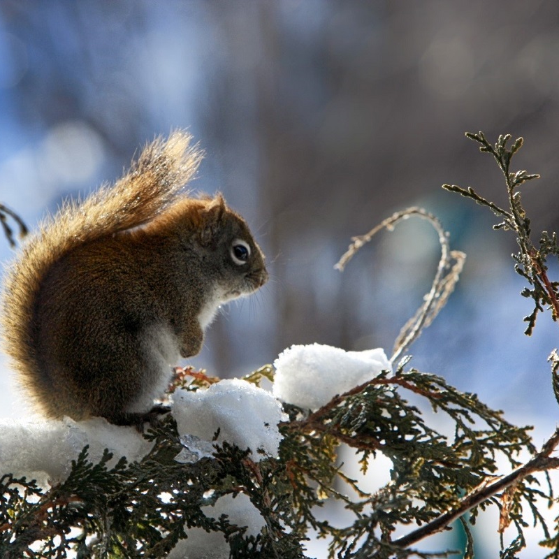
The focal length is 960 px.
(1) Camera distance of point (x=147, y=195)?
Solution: Somewhere near 50.7 centimeters.
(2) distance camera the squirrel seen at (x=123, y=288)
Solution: Around 48.4 centimeters.
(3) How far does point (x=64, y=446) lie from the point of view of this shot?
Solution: About 40.9 centimeters from the camera.
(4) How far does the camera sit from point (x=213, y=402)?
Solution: 42.3 centimeters, roughly.
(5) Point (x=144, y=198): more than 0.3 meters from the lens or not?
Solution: Yes
